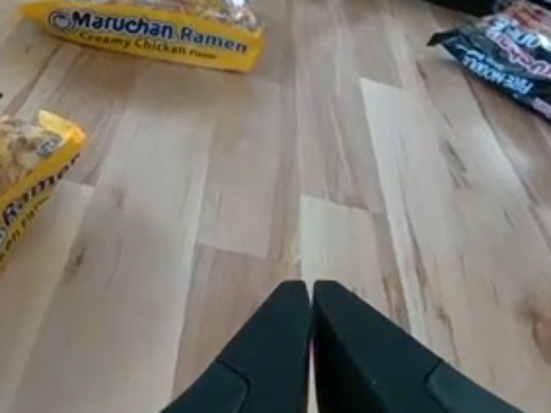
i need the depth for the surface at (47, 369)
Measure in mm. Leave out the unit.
186
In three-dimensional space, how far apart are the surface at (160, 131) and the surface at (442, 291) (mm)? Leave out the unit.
148
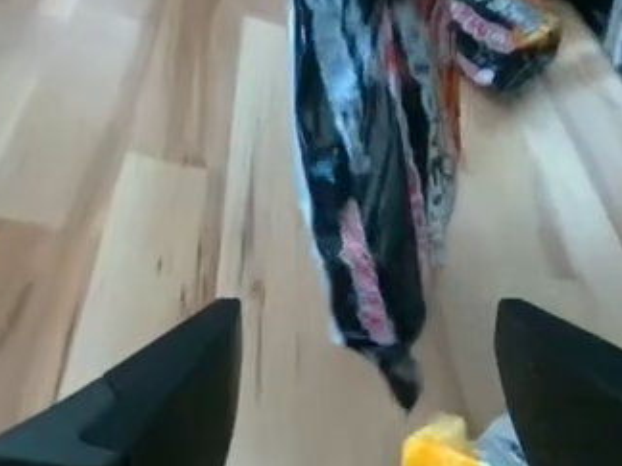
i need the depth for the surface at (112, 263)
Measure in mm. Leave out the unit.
224
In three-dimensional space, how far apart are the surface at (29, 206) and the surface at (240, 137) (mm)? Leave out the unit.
102
